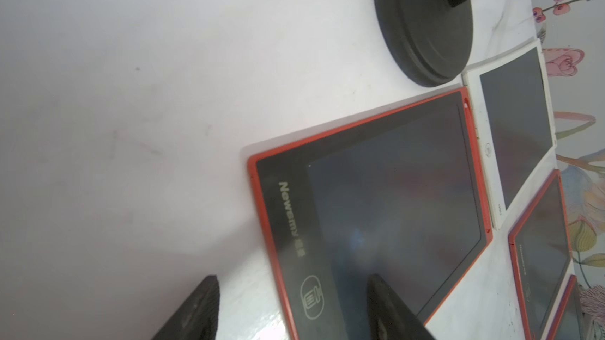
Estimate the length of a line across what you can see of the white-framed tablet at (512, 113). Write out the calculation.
True size ≈ 18.0 cm
Opposite edges: (501, 55), (530, 200)
Apparent size = sqrt((530 - 501)^2 + (200 - 55)^2) = 148 px
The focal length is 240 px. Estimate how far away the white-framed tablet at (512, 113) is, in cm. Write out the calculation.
Distance from the camera = focal length * true size / apparent size = 240 * 18.0 / 148 = 29.2 cm
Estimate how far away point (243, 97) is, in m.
0.106
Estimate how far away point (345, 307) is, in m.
0.130
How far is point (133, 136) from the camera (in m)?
0.084
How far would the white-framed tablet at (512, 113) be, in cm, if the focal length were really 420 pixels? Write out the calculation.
Distance from the camera = focal length * true size / apparent size = 420 * 18.0 / 148 = 51.1 cm
